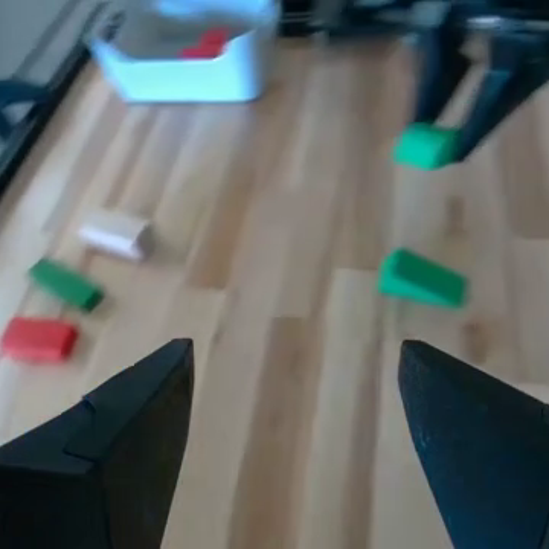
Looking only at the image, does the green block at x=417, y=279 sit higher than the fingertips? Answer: yes
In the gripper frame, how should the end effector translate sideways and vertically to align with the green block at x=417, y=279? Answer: 10.9 cm right, then 7.3 cm down
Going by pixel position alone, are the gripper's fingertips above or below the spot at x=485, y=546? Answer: above
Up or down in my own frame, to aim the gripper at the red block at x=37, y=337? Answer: down
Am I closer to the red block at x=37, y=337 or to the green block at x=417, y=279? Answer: the green block
